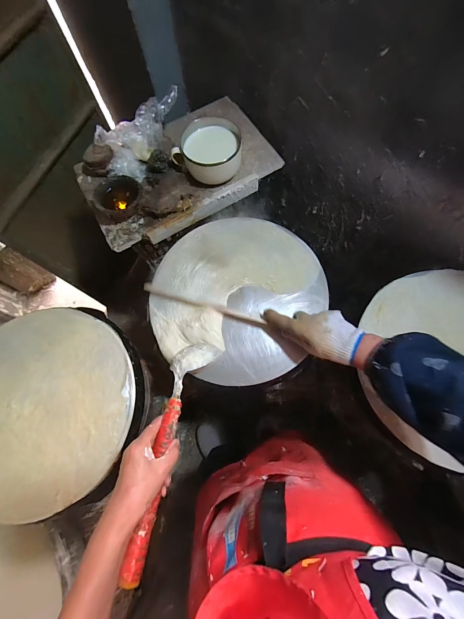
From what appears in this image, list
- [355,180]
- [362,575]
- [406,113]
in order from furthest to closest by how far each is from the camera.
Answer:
[355,180] → [406,113] → [362,575]

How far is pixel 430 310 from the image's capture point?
57.8cm

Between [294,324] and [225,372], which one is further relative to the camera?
[225,372]

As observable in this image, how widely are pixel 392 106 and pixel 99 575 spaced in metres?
0.900

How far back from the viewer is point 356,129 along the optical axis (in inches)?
25.47

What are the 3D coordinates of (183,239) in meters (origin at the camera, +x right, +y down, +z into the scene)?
(-0.119, -0.173, 0.661)

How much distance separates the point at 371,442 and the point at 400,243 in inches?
37.36

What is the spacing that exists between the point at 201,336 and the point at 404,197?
0.631 m

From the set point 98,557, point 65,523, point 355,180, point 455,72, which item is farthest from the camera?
point 355,180

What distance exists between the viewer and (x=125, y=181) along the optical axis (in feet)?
2.254

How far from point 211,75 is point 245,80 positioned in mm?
135

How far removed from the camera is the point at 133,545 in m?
0.347

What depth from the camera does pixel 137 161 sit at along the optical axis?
2.396 ft

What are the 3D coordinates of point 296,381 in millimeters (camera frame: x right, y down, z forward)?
(216, 243, 904)

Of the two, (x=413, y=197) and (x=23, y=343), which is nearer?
(x=23, y=343)

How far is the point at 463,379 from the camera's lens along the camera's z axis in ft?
1.101

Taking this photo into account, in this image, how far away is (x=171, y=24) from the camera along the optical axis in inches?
28.90

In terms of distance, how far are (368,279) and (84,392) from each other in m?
1.023

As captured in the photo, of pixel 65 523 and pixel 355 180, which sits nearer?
pixel 65 523

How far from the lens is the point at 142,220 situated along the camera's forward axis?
704 millimetres

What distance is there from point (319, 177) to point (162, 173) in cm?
47.2

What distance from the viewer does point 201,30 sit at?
722 mm

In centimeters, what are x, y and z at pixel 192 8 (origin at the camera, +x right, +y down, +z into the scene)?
(-10.2, -77.3, 69.0)
